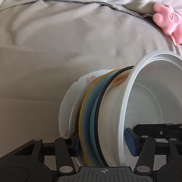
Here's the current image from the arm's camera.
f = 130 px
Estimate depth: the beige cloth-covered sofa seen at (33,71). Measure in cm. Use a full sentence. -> The camera is separated from the beige cloth-covered sofa seen at (33,71) by 23.7 centimeters.
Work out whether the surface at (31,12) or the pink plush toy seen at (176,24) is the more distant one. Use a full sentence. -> Comparing how far the surface at (31,12) and the pink plush toy seen at (176,24) are from the camera, the farther is the pink plush toy seen at (176,24).
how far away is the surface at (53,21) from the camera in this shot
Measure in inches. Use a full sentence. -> The range from the camera to the surface at (53,21) is 11.4 inches.
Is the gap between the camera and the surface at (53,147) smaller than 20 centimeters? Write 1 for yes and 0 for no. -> 1
